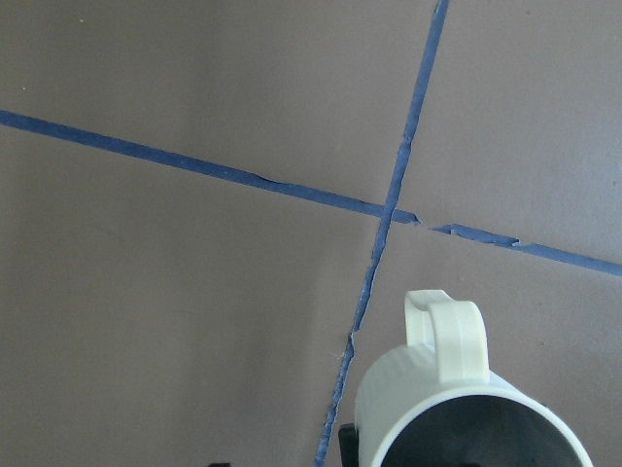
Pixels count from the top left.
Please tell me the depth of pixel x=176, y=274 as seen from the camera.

351 millimetres.

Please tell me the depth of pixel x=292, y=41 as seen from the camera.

338 millimetres.

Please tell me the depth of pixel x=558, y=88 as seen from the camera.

380 millimetres.

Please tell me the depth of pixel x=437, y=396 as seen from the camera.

207 millimetres.

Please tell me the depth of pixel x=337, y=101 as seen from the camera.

351 millimetres.

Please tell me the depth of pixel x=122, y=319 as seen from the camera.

349 millimetres.

